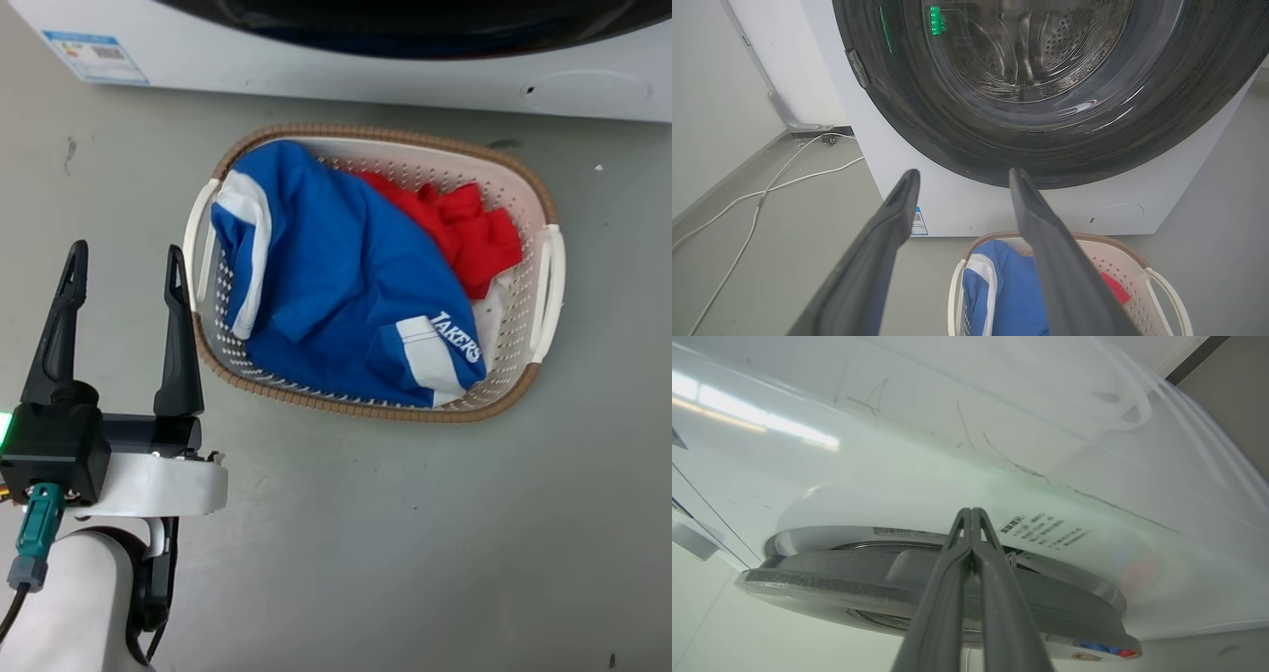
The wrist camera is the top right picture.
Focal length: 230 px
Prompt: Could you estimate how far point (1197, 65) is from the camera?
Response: 256 millimetres.

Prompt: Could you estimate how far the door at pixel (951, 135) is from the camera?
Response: 345 millimetres.

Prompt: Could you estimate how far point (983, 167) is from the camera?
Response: 366 millimetres.

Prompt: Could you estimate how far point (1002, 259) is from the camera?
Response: 383 millimetres.

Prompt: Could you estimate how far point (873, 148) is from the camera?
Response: 406 millimetres.

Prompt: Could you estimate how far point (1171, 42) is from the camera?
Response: 260 millimetres.

